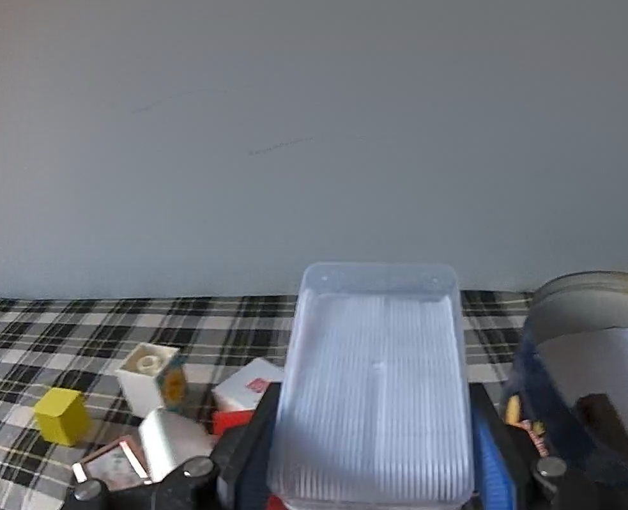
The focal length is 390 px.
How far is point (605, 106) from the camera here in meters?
0.30

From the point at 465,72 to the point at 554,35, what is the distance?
105 millimetres

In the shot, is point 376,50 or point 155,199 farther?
point 155,199

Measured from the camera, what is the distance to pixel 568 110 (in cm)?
30.3

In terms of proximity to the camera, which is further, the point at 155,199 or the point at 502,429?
the point at 155,199

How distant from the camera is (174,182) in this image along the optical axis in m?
0.35

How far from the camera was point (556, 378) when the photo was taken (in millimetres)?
230

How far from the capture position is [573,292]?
26.3 cm

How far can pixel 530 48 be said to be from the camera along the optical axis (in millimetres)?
285

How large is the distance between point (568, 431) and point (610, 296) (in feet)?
0.68

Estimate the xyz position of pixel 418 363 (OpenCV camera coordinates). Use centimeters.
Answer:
(2.9, 3.0, 10.3)

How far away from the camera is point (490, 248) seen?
1.178ft

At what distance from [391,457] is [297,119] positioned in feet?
0.97

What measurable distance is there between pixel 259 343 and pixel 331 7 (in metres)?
0.29

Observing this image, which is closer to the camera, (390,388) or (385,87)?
(390,388)

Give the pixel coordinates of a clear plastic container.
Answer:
[374,394]

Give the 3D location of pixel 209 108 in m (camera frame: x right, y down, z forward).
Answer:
(-0.096, -0.130, 0.325)

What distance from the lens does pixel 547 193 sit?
33.6cm

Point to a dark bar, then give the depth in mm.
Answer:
(604, 419), 157 mm
